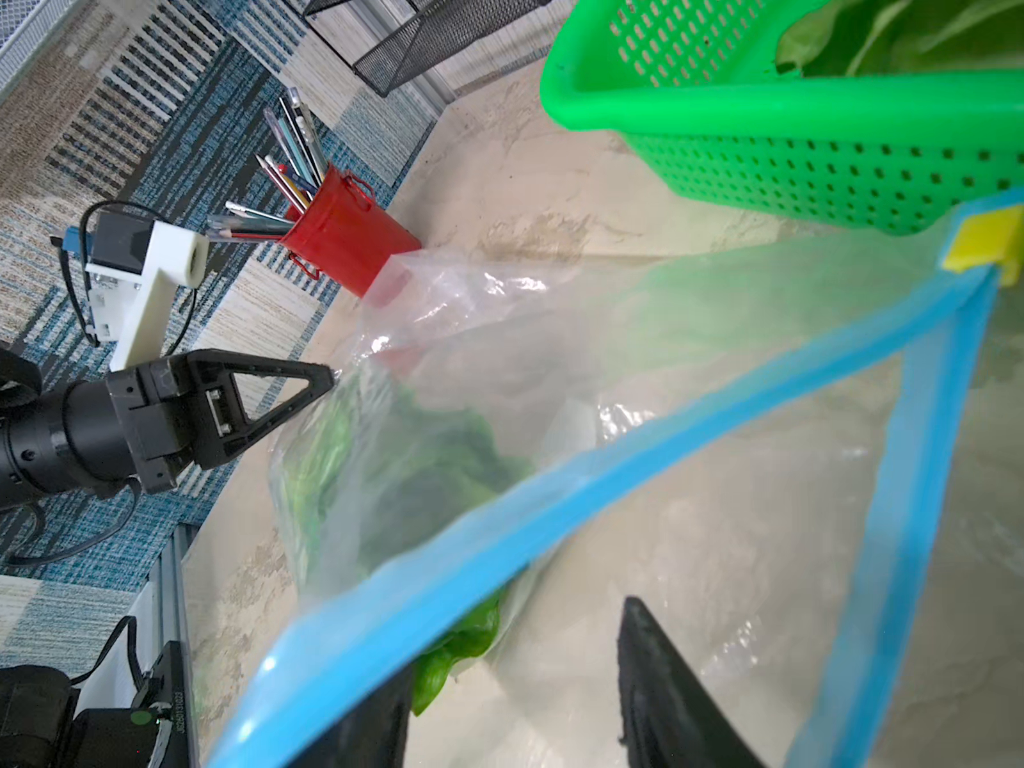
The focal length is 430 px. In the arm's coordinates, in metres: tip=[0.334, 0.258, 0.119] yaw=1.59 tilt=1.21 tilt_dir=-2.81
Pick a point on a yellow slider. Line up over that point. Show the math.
Yellow slider: at (987, 241)
Where the gripper would land: (693, 667)
Offset right in the image ≈ 0.115 m
Offset up in the image ≈ 0.076 m
Image right, in the arm's axes = (cos(yaw), sin(yaw)) = (cos(1.59), sin(1.59)) = (-0.019, 1.000)
Image up, in the arm's axes = (-sin(yaw), cos(yaw)) = (-1.000, -0.019)
Move = offset right * image right + offset up * image up = 0.115 * (-0.019, 1.000) + 0.076 * (-1.000, -0.019) = (-0.078, 0.114) m
Target = tip + move = (0.334, 0.258) + (-0.078, 0.114) = (0.256, 0.372) m
Distance to move = sqrt((-0.078)^2 + 0.114^2) = 0.138 m
Lined up to begin with (within 0.02 m)? 0.138 >= 0.02, so no
